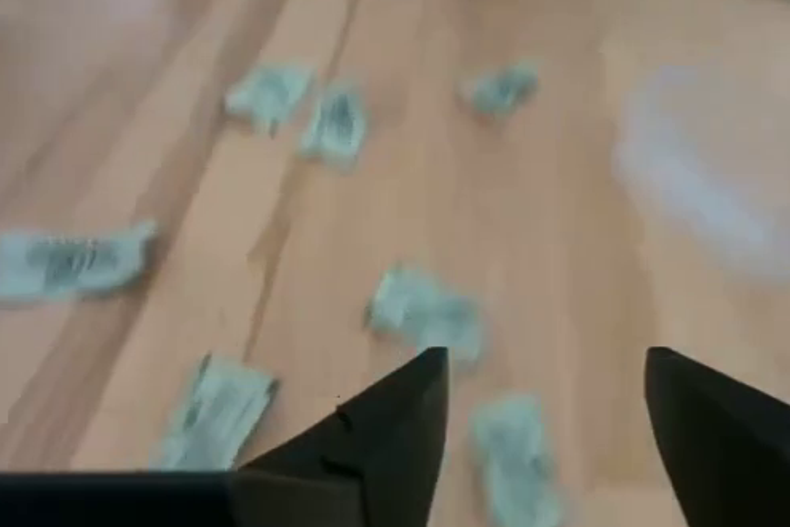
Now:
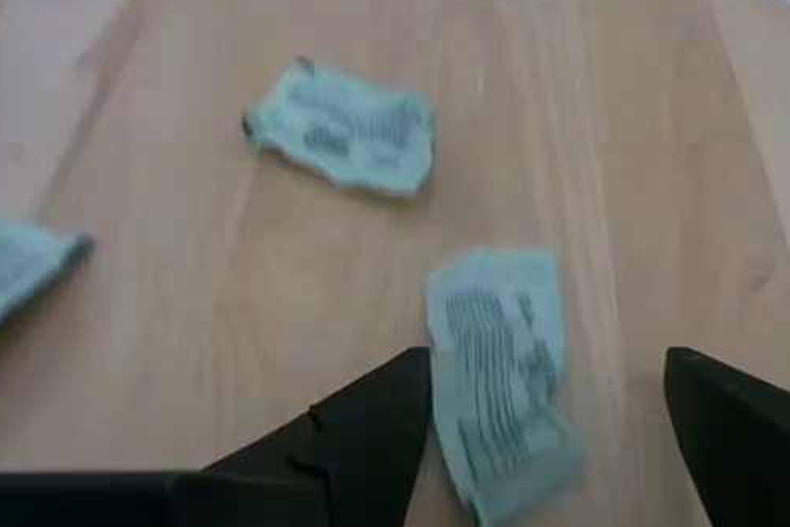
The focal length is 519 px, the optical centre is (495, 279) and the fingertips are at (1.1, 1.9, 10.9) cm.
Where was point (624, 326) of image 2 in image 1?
[583, 442]
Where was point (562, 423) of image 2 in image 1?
[552, 496]
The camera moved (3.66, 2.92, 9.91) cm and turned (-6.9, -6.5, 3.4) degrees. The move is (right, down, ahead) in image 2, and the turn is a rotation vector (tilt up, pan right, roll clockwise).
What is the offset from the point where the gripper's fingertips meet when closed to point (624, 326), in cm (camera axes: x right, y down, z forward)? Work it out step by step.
Same point in image 1: (583, 442)
Lens distortion: small
Without the rotation = (583, 442) rotated by (6.9, 6.5, -3.4) degrees = (649, 372)
Parallax in y = 372 - 326 = 46 px
Pixels from centre = 372 - 279 = 93 px
Depth = (focal length * move down - pixels from centre * move ahead) / parallax = (519 * 2.92 - 93 * 9.91) / 46 = (1515.48 - 921.63) / 46 = 593.85 / 46 = 12.9 cm
Right of the camera = (x - centre x) * depth / focal length = (624 - 495) * 12.9 / 519 = 3.2 cm
Down from the camera = (y - centre y) * depth / focal length = (326 - 279) * 12.9 / 519 = 1.2 cm
From the fingertips = (right, down, depth) - fingertips = (3.2, 1.2, 12.9) - (1.1, 1.9, 10.9) = (2.1, -0.7, 2.0) cm
Would the fingertips close on that exact spot? no
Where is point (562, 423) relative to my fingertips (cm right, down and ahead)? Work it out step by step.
Same point in image 1: (552, 496)
Lens distortion: small
Without the rotation = (552, 496) rotated by (6.9, 6.5, -3.4) degrees = (620, 424)
Parallax in x = 620 - 562 = 58 px
Pixels from centre = 620 - 495 = 125 px
Depth = (focal length * move right - pixels from centre * move ahead) / parallax = (519 * 3.66 - 125 * 9.91) / 58 = (1899.54 - 1238.75) / 58 = 660.79 / 58 = 11.4 cm
Right of the camera = (x - centre x) * depth / focal length = (562 - 495) * 11.4 / 519 = 1.5 cm
Down from the camera = (y - centre y) * depth / focal length = (423 - 279) * 11.4 / 519 = 3.2 cm
From the fingertips = (right, down, depth) - fingertips = (1.5, 3.2, 11.4) - (1.1, 1.9, 10.9) = (0.4, 1.3, 0.5) cm
Would the fingertips close on that exact spot? maybe
